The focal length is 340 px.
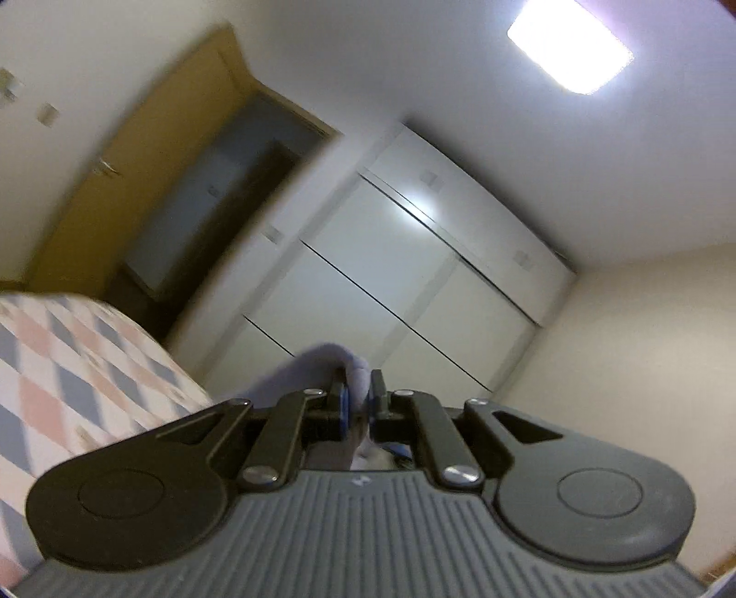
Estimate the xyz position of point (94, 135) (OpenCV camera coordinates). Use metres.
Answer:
(-1.460, -0.864, 1.299)

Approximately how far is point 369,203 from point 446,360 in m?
1.195

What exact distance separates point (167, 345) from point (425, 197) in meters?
2.102

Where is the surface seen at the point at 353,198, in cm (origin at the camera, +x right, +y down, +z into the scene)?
(-5.7, -65.0, 226.8)

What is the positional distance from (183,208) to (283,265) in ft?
5.741

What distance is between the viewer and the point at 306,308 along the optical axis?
220.7cm

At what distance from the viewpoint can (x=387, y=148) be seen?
90.06 inches

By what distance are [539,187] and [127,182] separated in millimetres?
2731

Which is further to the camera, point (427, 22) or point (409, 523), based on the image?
point (427, 22)

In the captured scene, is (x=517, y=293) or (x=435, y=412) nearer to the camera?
(x=435, y=412)

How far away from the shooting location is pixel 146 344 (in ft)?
4.026

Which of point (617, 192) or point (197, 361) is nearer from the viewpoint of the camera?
point (617, 192)

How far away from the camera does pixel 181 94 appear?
5.265 ft

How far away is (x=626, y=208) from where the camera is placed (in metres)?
1.642

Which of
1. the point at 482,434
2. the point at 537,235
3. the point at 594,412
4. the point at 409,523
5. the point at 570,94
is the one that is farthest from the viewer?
the point at 537,235

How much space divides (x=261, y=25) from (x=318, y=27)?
0.412m

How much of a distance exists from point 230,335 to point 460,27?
2.347 meters

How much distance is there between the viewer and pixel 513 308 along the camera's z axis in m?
2.379

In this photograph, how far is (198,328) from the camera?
84.02 inches

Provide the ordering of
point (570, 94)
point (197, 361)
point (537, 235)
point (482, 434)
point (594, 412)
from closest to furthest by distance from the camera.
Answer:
point (482, 434) < point (570, 94) < point (594, 412) < point (197, 361) < point (537, 235)

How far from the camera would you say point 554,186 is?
6.489ft

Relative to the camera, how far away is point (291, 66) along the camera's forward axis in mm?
2188

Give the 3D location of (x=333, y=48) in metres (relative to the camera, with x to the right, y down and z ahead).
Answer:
(-0.211, -1.811, 2.057)
